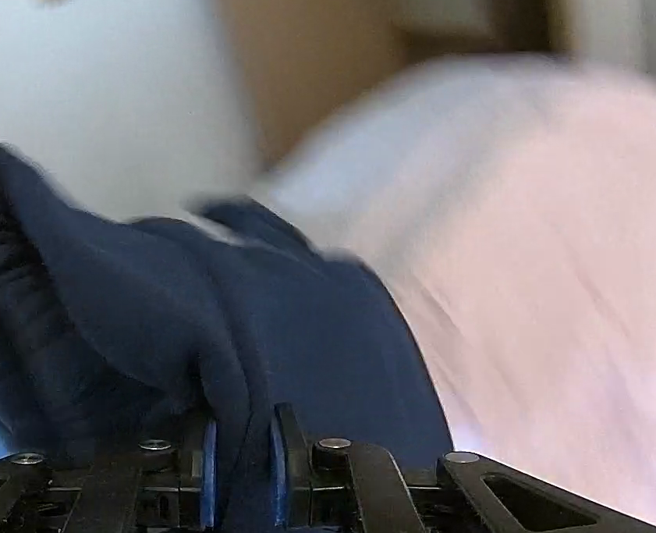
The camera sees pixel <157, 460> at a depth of 9.1 centimeters.
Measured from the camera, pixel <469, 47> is 286.1 centimeters away.
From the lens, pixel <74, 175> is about 147.4 centimeters away.
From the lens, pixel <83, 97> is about 143.4 centimeters away.
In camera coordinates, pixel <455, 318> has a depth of 57.5 centimeters.
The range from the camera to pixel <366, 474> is 8.7 centimeters.
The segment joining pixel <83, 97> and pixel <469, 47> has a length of 214.2 centimeters.
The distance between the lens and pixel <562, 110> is 78.7 centimeters.
